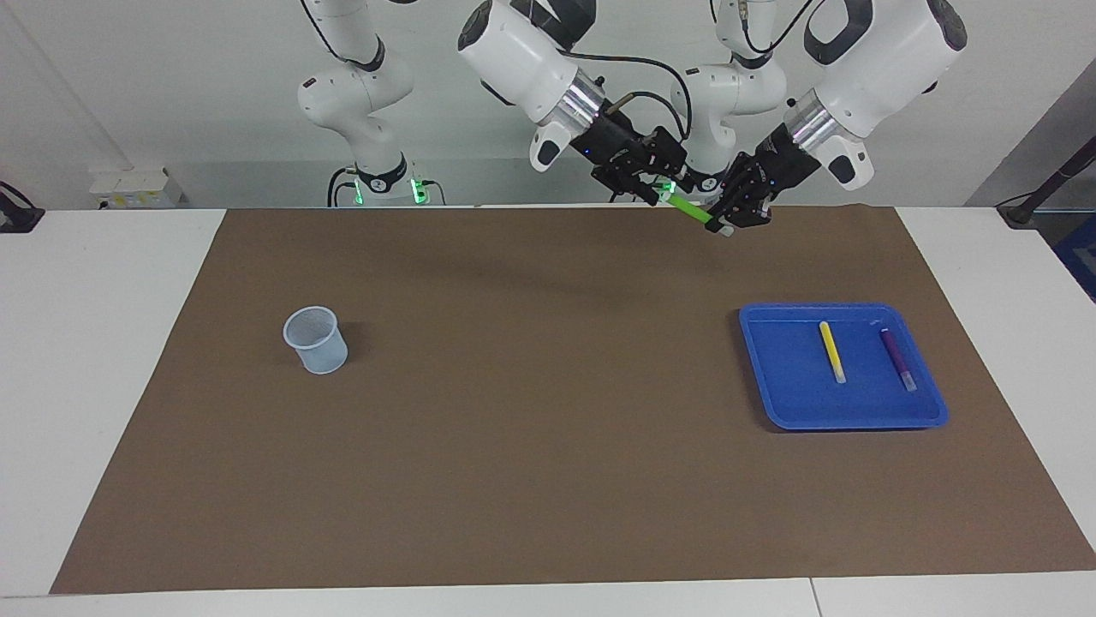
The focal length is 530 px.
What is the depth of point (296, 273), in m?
1.112
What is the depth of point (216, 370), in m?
0.974
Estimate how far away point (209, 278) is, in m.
1.099
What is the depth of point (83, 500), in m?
0.837
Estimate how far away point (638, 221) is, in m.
1.220
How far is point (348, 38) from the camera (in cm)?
98.9
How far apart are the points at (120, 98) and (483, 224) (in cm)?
135.0
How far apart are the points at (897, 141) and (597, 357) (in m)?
1.657
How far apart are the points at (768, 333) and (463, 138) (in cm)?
125.5
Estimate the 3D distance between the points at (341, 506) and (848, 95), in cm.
90.3
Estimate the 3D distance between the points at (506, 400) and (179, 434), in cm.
56.2
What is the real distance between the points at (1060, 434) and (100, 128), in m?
2.625
